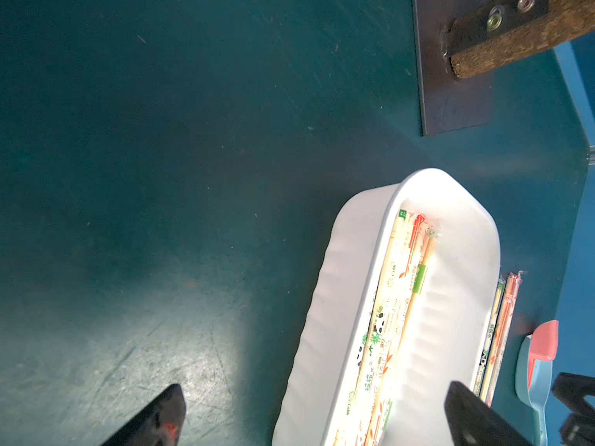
Prompt: Is the gripper's fingertip position short of the metal plate at (x=456, y=100) after moving 30 cm forward?
Response: no

Prompt: Ignoring left and right, is the shallow white plastic tray at (x=456, y=298) up or down from the metal plate at (x=456, y=100) in the picture?
Response: down

Prompt: Should the robot move its gripper left or right to line up with the shallow white plastic tray at (x=456, y=298)?
Response: right

Prompt: Is the metal plate at (x=456, y=100) over to the left of my hand?
Response: no

Prompt: would the gripper's fingertips end up beyond the shallow white plastic tray at (x=456, y=298) after going 7 cm forward?
Response: no

